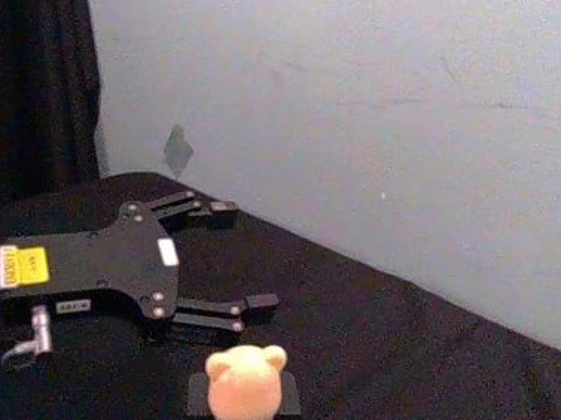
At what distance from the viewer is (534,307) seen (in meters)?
0.492

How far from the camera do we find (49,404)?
399mm

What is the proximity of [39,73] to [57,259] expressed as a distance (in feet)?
2.095

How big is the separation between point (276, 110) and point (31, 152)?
1.561 feet

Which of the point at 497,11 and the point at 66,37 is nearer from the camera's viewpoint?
the point at 497,11

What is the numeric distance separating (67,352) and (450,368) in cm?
29.5

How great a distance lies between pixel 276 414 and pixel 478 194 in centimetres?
39.7

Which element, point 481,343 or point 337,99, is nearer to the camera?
point 481,343

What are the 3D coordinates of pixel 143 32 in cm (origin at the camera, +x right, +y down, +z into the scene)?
(-18.6, -24.2, 77.6)

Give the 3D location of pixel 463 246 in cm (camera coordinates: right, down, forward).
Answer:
(15.5, 3.1, 52.2)

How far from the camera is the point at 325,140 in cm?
60.2

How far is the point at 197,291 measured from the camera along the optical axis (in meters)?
0.548

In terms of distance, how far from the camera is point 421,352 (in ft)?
1.543

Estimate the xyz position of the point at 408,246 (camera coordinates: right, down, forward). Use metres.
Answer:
(0.118, 0.034, 0.563)

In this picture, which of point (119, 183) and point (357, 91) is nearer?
point (357, 91)

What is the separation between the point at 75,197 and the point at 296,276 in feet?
1.131

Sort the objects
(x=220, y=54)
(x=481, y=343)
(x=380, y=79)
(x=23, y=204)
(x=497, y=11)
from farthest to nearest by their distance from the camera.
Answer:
1. (x=23, y=204)
2. (x=220, y=54)
3. (x=380, y=79)
4. (x=481, y=343)
5. (x=497, y=11)

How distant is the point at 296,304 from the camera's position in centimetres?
53.1

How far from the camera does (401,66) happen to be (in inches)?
20.34

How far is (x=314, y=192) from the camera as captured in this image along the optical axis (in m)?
0.632

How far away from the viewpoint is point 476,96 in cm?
47.6

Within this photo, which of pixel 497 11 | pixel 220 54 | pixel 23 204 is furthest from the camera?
pixel 23 204

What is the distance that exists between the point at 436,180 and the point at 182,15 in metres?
0.380
